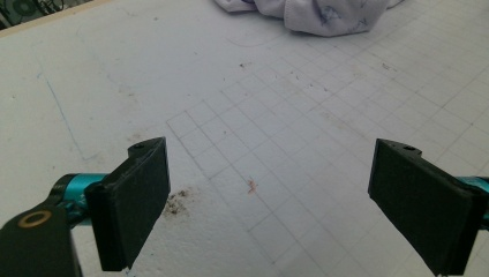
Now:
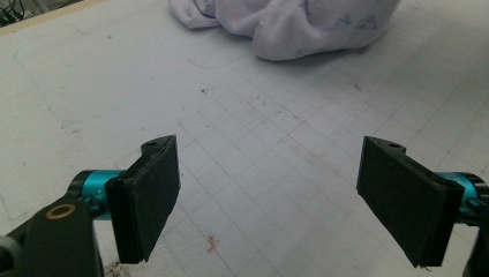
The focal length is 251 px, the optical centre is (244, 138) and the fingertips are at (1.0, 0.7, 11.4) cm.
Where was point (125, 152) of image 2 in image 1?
[174, 113]
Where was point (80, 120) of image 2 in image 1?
[134, 86]
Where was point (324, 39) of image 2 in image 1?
[345, 23]
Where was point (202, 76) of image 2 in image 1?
[240, 53]
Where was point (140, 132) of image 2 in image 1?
[186, 96]
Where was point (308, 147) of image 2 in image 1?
[337, 114]
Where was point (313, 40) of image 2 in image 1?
[335, 23]
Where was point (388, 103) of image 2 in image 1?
[414, 81]
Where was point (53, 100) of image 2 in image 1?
[111, 70]
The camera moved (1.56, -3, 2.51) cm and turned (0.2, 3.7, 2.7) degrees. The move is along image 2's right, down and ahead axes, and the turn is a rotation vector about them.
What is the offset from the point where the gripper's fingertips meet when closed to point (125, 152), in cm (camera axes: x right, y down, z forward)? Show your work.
In image 1: (174, 113)
Lens distortion: small
With the camera's turn undone = (174, 113) rotated by (-0.2, -3.7, -2.7) degrees = (155, 117)
Shift in y = 117 - 152 = -35 px
Pixels from centre = 117 - 138 = -21 px
Depth = (focal length × move down - pixels from centre × move ahead) / shift = (251 × (-3) - (-21) × 2.51) / (-35) = (-753 - (-52.71)) / (-35) = -700.29 / (-35) = 20.0 cm
Right of the camera = (x - centre x) × depth / focal length = (125 - 244) × 20.0 / 251 = -9.5 cm
Down from the camera = (y - centre y) × depth / focal length = (152 - 138) × 20.0 / 251 = 1.1 cm
From the fingertips = (right, down, depth) - fingertips = (-9.5, 1.1, 20.0) - (1.0, 0.7, 11.4) = (-10.5, 0.4, 8.6) cm
Between the fingers? no
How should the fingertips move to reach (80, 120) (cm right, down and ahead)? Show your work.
In image 1: (134, 86)
Lens distortion: small
With the camera's turn undone = (134, 86) rotated by (-0.2, -3.7, -2.7) degrees = (112, 91)
Shift in x = 112 - 80 = 32 px
Pixels from centre = 112 - 244 = -132 px
Depth = (focal length × move right - pixels from centre × move ahead) / shift = (251 × 1.56 - (-132) × 2.51) / 32 = (391.56 - (-331.32)) / 32 = 722.88 / 32 = 22.6 cm
Right of the camera ≈ -15.0 cm
Down from the camera ≈ -1.6 cm
From the fingertips = (right, down, depth) - fingertips = (-15.0, -1.6, 22.6) - (1.0, 0.7, 11.4) = (-16.0, -2.3, 11.2) cm
Between the fingers? no
